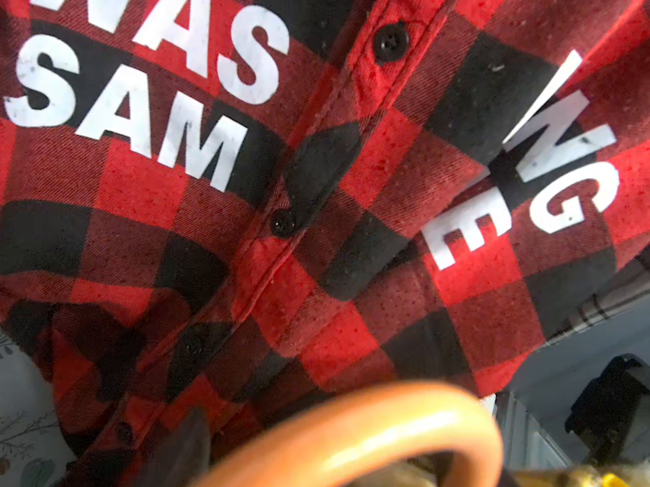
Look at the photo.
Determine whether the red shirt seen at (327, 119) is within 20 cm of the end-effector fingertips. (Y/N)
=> Y
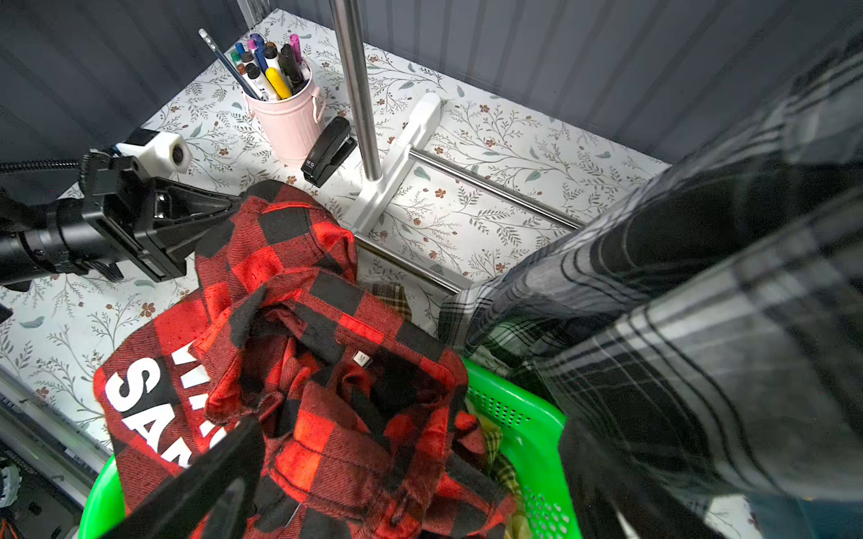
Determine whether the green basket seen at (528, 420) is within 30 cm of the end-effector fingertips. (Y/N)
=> Y
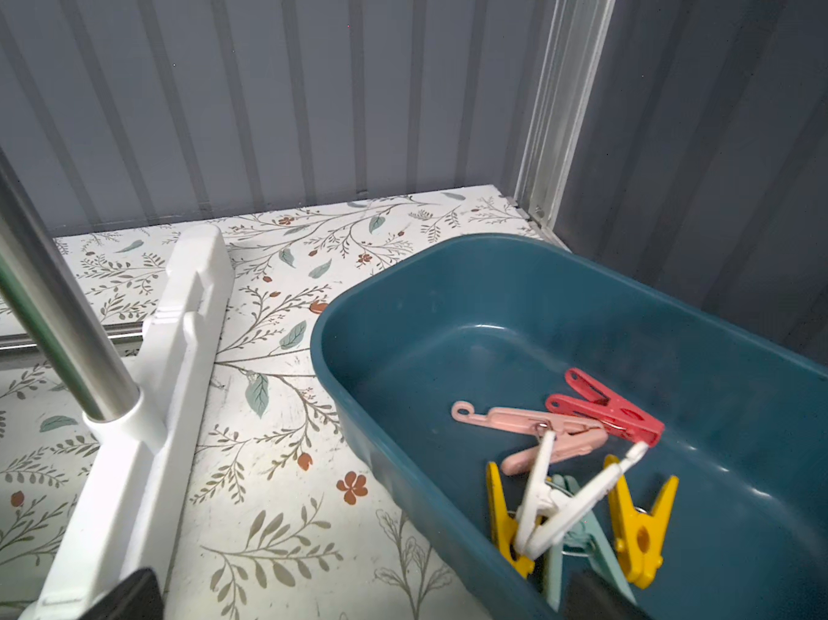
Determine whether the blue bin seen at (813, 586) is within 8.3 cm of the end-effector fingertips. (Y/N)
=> N
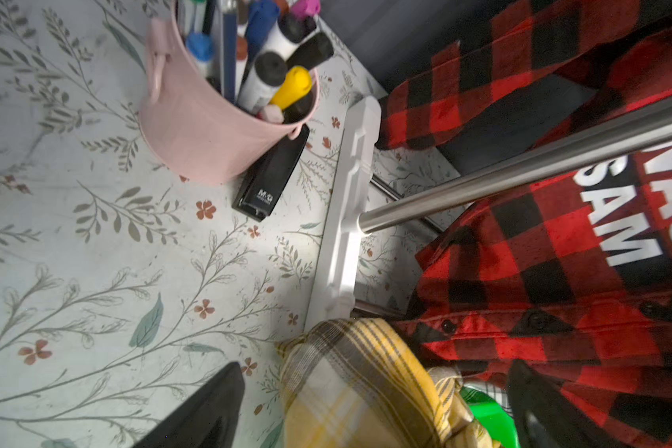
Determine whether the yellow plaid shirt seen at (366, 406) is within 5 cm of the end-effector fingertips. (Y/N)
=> N
